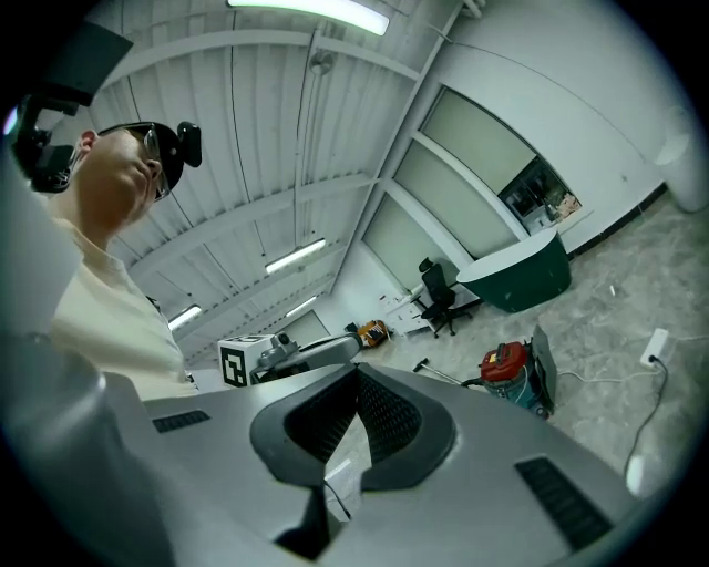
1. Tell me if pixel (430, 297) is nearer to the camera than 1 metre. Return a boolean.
false
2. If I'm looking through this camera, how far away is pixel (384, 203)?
I'd say 3.06 metres.
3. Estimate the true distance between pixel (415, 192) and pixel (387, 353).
About 3.30 metres, straight-line.
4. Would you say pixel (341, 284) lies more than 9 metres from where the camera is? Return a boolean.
false
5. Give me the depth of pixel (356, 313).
5.99 metres from the camera.
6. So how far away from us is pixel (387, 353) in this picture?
Its depth is about 3.58 metres.
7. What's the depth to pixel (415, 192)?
2.47 metres, roughly.
